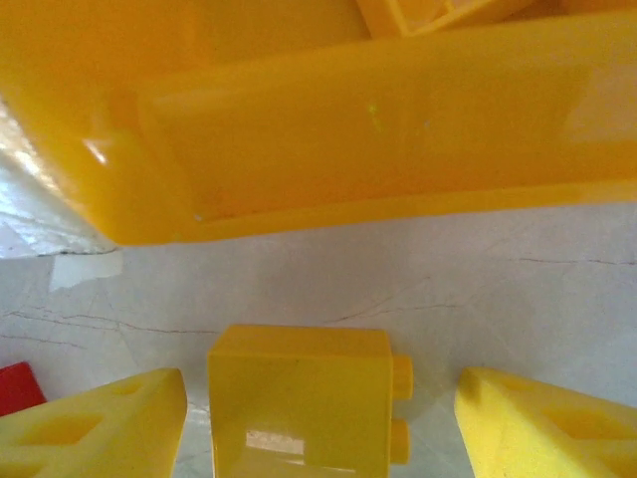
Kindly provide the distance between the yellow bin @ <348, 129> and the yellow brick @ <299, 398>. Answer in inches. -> about 2.3 inches
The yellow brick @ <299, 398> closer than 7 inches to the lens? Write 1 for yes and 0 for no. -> 1
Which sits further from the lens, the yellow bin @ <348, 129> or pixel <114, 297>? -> pixel <114, 297>
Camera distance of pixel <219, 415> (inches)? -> about 3.3 inches
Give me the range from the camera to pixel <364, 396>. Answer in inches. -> about 3.1 inches
